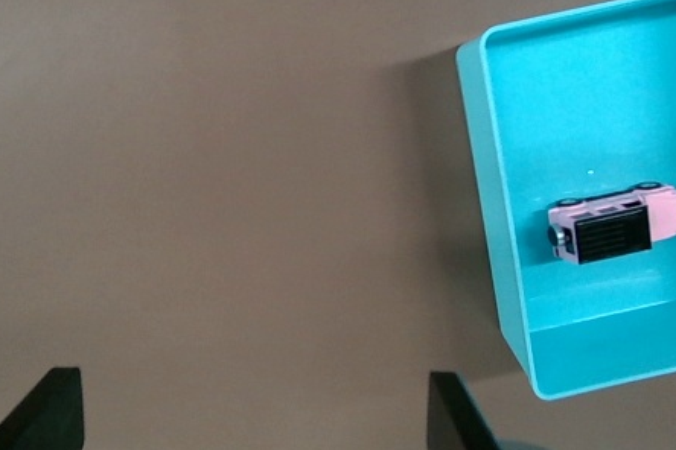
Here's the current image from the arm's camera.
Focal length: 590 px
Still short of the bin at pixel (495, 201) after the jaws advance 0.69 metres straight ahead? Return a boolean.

False

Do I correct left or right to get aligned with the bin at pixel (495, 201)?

Right.

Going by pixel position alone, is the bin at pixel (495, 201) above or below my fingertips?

Above.

